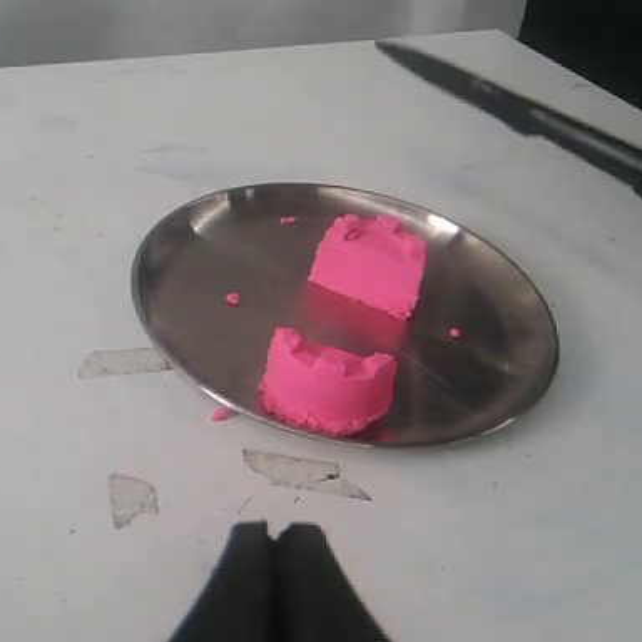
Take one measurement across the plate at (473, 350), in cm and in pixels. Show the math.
True size ≈ 25.5 cm
Edge pixels: (132, 280), (558, 351)
Size in the image = sqrt((558 - 132)^2 + (351 - 280)^2) = 432 px
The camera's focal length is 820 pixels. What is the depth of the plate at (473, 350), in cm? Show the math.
Distance = focal length * true size / size in the image = 820 * 25.5 / 432 = 48.4 cm
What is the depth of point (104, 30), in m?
0.80
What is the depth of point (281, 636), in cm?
8.9
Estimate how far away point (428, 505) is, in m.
0.40
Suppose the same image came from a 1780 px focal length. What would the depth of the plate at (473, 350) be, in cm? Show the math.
Distance = focal length * true size / size in the image = 1780 * 25.5 / 432 = 105.1 cm
